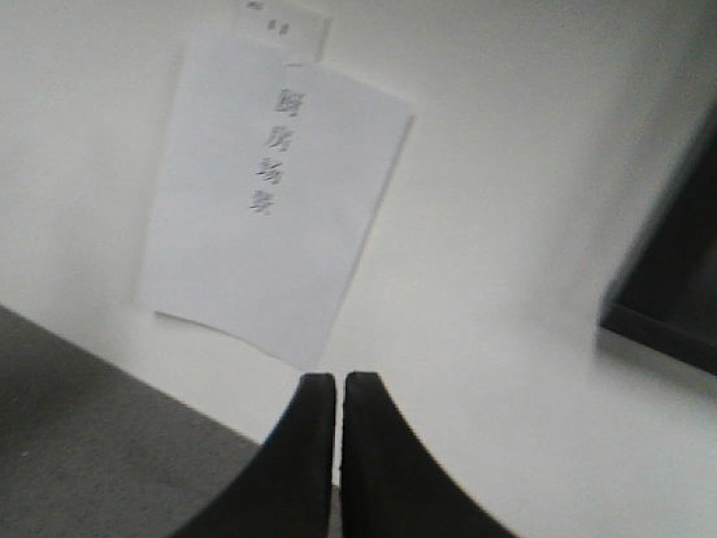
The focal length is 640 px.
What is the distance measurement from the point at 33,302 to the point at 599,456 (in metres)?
0.65

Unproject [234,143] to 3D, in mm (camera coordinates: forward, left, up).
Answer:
(595, 116, 117)

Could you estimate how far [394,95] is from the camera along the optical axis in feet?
1.77

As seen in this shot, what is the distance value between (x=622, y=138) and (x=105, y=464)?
54.9cm

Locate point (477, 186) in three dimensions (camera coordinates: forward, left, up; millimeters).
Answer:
(535, -99, 69)

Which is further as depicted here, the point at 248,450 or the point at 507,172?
the point at 248,450

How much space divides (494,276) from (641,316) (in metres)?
0.13

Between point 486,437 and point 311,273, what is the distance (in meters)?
0.22

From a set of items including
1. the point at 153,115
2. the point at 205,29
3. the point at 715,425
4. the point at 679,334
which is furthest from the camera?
the point at 153,115

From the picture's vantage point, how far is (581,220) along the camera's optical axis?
513 millimetres

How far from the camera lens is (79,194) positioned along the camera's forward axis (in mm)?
698

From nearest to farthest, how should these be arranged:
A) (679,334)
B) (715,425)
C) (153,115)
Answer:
(679,334) < (715,425) < (153,115)

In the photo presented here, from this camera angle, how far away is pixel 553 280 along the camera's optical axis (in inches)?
20.99

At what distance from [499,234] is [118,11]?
42.0 cm

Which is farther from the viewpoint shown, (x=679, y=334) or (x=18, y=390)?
(x=18, y=390)

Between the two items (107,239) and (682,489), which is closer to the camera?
(682,489)

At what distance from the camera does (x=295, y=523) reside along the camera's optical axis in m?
0.07

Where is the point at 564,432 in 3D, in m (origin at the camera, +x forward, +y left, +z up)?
(0.570, -0.179, -0.142)

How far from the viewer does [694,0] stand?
445 millimetres

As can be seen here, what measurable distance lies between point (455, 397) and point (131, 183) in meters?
0.39

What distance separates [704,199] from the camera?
42.9cm

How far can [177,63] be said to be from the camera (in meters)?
0.60

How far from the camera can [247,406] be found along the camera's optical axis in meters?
0.70
